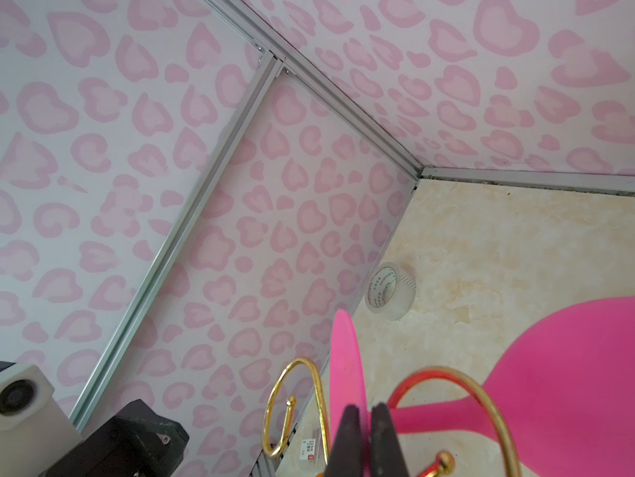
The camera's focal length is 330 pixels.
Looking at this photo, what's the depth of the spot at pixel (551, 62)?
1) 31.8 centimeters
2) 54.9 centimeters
1) 31.8 centimeters
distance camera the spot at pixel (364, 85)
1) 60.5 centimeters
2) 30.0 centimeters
1) 60.5 centimeters
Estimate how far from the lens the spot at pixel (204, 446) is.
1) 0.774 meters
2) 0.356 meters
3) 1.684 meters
1) 0.774 meters
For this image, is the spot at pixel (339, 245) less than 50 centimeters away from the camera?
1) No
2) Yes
1) No
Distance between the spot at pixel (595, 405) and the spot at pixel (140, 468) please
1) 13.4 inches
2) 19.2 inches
1) 13.4 inches
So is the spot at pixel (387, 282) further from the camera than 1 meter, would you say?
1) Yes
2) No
2) No
